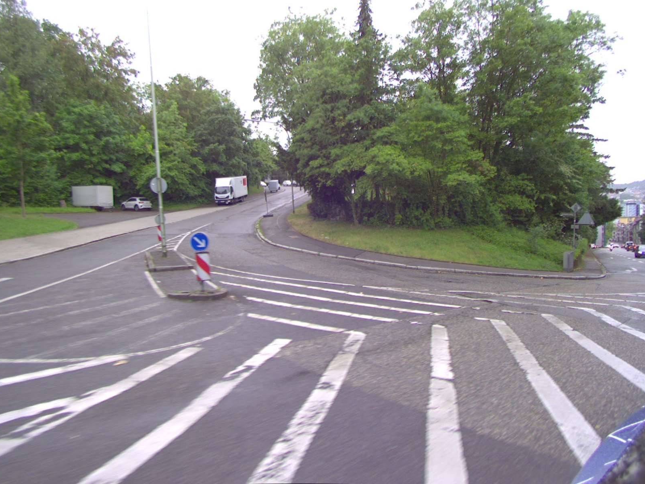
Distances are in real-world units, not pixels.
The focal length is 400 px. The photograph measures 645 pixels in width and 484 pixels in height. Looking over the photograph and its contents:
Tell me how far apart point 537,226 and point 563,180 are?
14.2 ft

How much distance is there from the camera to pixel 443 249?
65.6ft

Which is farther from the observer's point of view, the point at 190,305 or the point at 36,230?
the point at 36,230

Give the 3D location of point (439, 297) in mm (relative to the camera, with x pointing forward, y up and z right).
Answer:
(9818, -1286, 2805)

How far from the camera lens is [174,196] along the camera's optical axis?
4749 cm

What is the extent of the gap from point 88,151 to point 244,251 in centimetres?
3623

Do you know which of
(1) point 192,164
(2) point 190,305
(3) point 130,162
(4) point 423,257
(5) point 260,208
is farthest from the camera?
(1) point 192,164

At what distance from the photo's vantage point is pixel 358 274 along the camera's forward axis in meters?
13.7

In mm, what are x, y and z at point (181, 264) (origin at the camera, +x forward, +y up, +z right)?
(13052, -734, -4688)

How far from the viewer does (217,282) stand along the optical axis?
1080 cm

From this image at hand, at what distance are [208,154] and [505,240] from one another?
40.6 meters

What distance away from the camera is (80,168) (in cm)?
4780

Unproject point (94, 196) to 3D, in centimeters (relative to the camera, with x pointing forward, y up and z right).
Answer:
(4137, 469, -2430)

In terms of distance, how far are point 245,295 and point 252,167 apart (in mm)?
65043

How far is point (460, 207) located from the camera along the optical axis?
77.2 ft

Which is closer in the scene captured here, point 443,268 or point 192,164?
point 443,268

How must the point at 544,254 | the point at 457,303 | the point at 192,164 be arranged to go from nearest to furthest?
the point at 457,303, the point at 544,254, the point at 192,164

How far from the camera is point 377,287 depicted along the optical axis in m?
11.2

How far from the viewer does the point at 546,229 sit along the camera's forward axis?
26.7m

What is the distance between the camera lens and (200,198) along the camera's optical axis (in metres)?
51.6

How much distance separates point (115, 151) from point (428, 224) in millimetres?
41373

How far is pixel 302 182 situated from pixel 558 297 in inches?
683

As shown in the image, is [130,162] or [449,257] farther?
[130,162]
